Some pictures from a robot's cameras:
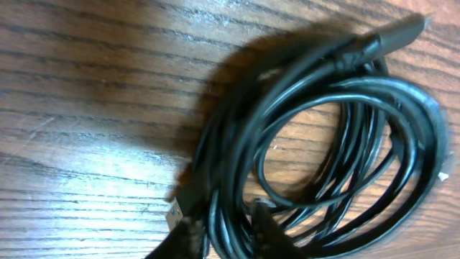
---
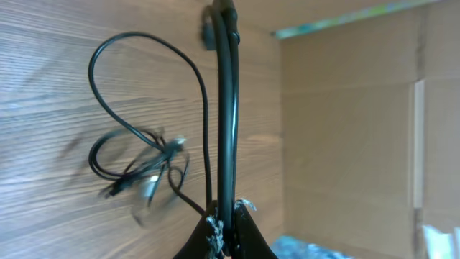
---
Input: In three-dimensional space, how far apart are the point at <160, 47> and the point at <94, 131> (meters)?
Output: 0.226 m
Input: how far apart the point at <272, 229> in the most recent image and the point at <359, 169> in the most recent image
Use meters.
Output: 0.392 m
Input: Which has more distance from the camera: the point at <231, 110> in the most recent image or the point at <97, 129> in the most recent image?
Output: The point at <97, 129> in the most recent image
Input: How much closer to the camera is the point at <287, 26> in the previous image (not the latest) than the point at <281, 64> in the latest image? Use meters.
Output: 0.850 m
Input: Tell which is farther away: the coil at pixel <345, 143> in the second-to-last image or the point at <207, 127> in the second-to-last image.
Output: The coil at pixel <345, 143> in the second-to-last image
